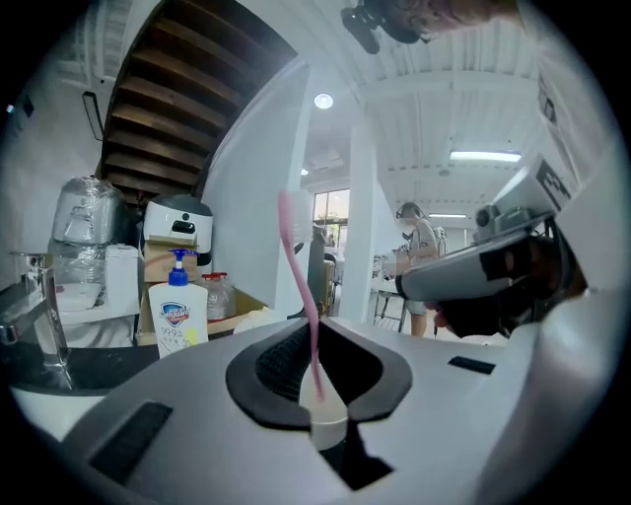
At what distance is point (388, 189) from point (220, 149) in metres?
3.478

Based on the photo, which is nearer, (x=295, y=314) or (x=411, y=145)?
(x=295, y=314)

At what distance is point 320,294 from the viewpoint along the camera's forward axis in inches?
56.91

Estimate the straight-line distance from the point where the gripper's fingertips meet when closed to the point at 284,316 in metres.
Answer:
0.724

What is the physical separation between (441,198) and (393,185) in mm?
1724

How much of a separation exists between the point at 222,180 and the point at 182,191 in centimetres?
76.9

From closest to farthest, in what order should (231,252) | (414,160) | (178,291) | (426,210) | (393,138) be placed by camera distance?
(178,291) < (231,252) < (393,138) < (414,160) < (426,210)

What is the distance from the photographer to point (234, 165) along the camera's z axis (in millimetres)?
1167

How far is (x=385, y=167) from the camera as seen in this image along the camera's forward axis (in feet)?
8.354

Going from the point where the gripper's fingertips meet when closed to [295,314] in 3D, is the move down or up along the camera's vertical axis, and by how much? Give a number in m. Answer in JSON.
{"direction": "down", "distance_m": 0.463}

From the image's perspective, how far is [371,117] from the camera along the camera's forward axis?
1.411 meters

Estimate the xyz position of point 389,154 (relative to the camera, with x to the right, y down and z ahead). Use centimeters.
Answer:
(131.1, -167.4, 217.9)

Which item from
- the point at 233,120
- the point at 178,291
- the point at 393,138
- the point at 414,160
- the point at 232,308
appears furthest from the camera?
the point at 414,160

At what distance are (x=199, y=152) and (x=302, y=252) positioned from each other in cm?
164.7

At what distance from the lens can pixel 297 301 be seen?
1143 millimetres

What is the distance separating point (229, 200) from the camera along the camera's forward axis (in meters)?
1.113

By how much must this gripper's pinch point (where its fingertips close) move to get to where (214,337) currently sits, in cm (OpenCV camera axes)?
(-23.8, 14.8, 16.2)

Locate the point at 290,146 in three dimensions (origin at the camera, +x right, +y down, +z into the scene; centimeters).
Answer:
(-14.0, -59.1, 74.3)

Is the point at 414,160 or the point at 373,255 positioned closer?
the point at 373,255

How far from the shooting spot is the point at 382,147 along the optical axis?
2037 millimetres

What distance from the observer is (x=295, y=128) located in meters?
0.741

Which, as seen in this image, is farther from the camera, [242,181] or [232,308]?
[242,181]

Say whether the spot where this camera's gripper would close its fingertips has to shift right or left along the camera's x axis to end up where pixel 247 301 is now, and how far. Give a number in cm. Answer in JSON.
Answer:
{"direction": "left", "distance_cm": 40.7}

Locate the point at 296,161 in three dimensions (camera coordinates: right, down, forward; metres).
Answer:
(-0.104, -0.493, 0.752)

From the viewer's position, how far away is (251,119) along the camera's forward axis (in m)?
1.136

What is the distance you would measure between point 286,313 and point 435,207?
522.0 cm

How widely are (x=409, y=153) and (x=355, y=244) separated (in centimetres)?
214.2
